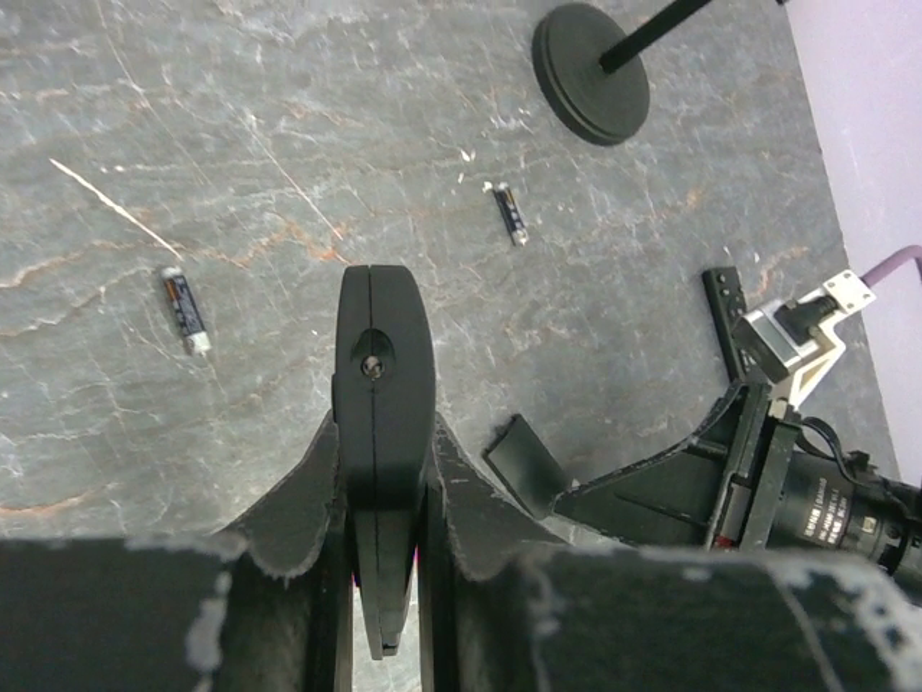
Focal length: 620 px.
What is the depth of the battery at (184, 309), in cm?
29.6
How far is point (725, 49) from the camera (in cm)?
62.0
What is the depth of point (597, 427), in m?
0.420
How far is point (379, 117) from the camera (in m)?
0.378
